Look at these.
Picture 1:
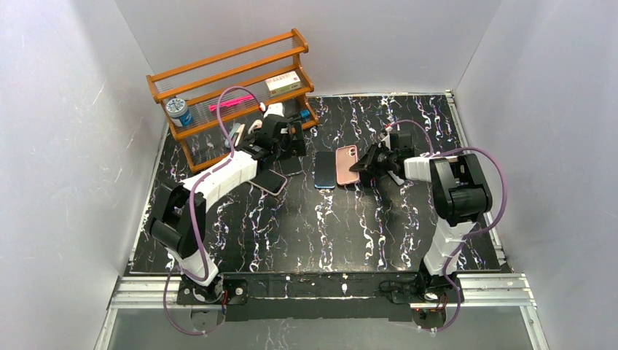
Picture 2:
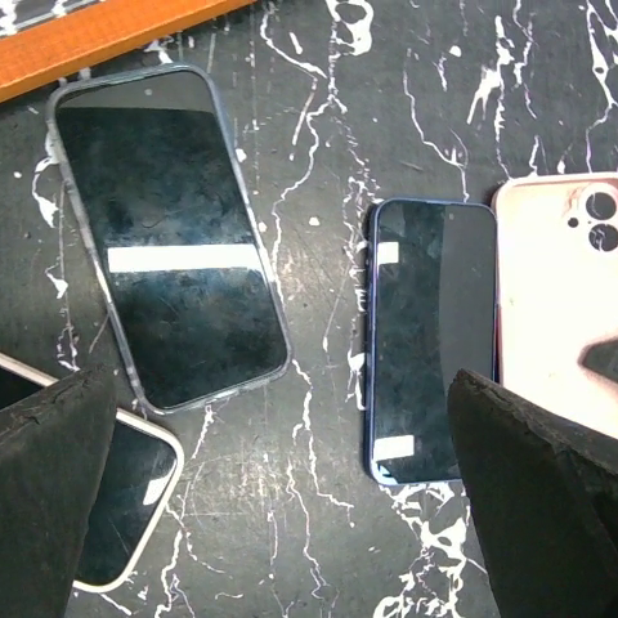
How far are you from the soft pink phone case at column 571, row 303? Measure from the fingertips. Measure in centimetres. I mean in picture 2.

23.5

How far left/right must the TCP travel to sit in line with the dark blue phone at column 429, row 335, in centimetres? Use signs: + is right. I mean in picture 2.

7.6

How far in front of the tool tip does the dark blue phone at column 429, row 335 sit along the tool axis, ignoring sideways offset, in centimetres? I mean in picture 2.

9.6

